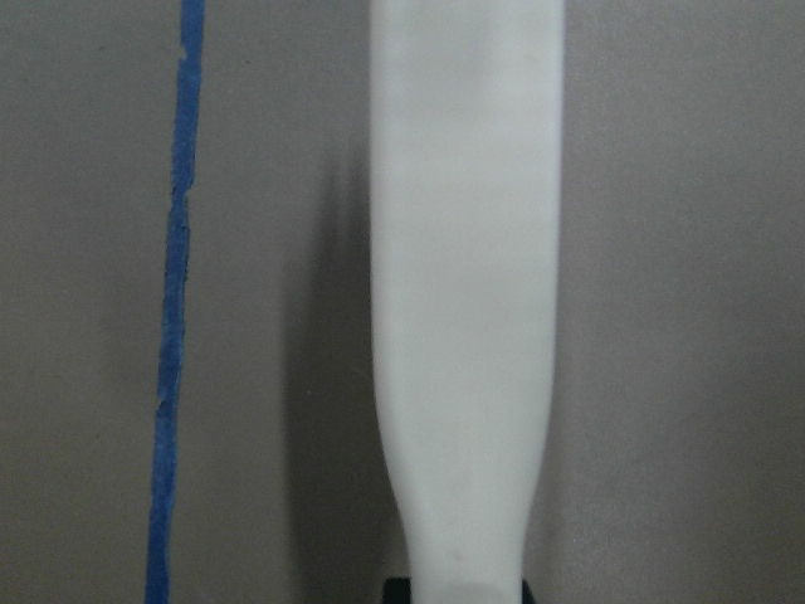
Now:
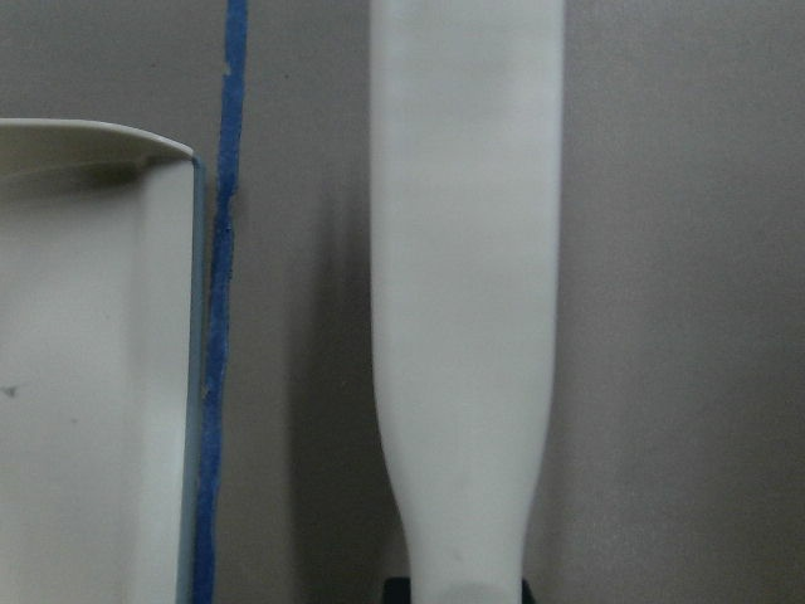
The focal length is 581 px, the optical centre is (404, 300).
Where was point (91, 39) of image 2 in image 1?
[33, 18]
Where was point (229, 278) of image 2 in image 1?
[184, 279]
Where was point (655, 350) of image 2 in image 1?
[639, 356]
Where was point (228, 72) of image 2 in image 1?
[184, 56]
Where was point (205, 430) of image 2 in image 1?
[158, 444]
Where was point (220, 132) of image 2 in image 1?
[175, 121]
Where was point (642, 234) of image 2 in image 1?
[625, 234]
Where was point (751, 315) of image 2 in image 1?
[738, 319]
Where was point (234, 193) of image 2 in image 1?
[190, 187]
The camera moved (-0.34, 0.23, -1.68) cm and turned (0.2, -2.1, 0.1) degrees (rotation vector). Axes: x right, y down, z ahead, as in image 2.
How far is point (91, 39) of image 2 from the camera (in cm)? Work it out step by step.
In image 1: (33, 18)
Lens distortion: small
With the camera's turn undone = (33, 18) rotated by (-0.2, 2.1, -0.1) degrees = (62, 27)
Parallax in x = 62 - 91 = -29 px
Pixels from centre = 62 - 404 = -342 px
Depth = (focal length * move right - pixels from centre * move ahead) / parallax = (581 * (-0.34) - (-342) * (-1.68)) / (-29) = (-197.54 - 574.56) / (-29) = -772.1 / (-29) = 26.6 cm
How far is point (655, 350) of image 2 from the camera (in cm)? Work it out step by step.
In image 1: (639, 356)
Lens distortion: small
With the camera's turn undone = (639, 356) rotated by (-0.2, 2.1, -0.1) degrees = (664, 359)
Parallax in x = 664 - 655 = 9 px, too small to triangulate
Depth by eye ≈ 25.2 cm
